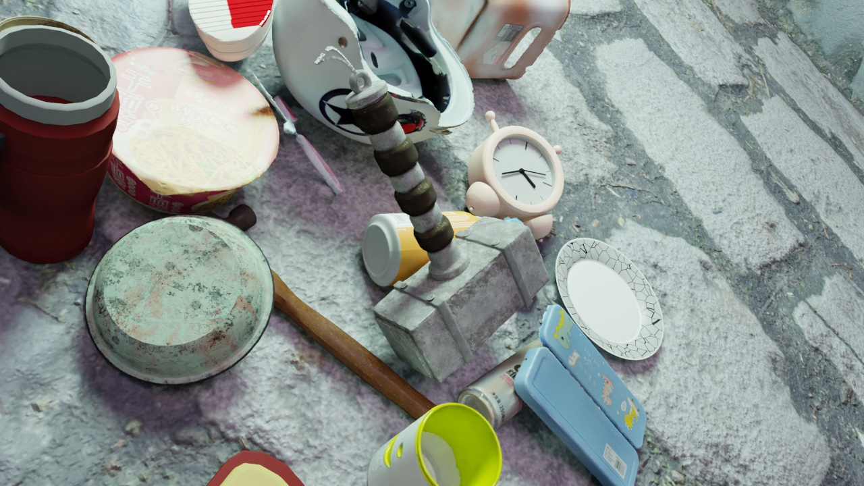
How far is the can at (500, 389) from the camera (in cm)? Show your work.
Endpoints: (458, 402), (541, 342)
Real size ≈ 11.2 cm
Size in the image = sqrt((541 - 458)^2 + (402 - 342)^2) = 102 px
Focal length ≈ 620 px
Depth = focal length * real size / size in the image = 620 * 11.2 / 102 = 68.1 cm
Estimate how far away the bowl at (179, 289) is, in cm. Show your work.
Endpoints: (85, 299), (273, 299)
Real size ≈ 16.1 cm
Size in the image = 273 - 85 = 188 px
Depth = focal length * real size / size in the image = 620 * 16.1 / 188 = 53.1 cm
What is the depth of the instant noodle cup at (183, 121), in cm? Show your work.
Endpoints: (112, 137), (279, 137)
Real size ≈ 16.8 cm
Size in the image = 279 - 112 = 167 px
Depth = focal length * real size / size in the image = 620 * 16.8 / 167 = 62.4 cm
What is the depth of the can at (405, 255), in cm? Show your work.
Endpoints: (377, 285), (466, 212)
Real size ≈ 13.2 cm
Size in the image = sqrt((466 - 377)^2 + (285 - 212)^2) = 115 px
Depth = focal length * real size / size in the image = 620 * 13.2 / 115 = 71.2 cm
